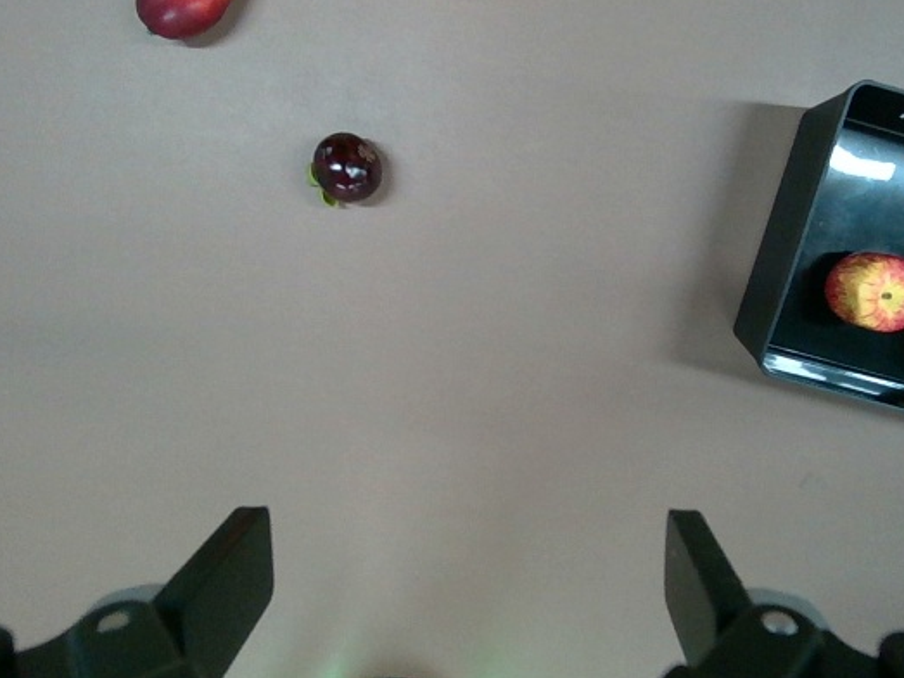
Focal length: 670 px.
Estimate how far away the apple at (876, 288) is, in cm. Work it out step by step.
Real size ≈ 6.7 cm
Edge pixels: (876, 253), (876, 331)
Size in pixels = 331 - 253 = 78 px
Distance from the camera = focal length × real size / size in pixels = 670 × 6.7 / 78 = 57.6 cm
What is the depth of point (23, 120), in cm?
61.9
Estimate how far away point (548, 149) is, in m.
0.616
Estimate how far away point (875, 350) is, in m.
0.641
